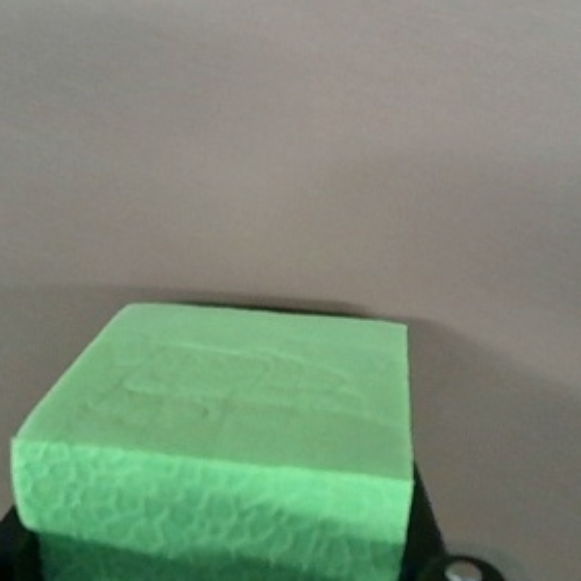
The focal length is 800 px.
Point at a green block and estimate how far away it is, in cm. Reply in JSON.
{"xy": [213, 468], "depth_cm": 11.6}
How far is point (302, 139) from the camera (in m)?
0.177
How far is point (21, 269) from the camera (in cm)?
19.2
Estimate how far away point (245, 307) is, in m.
0.188
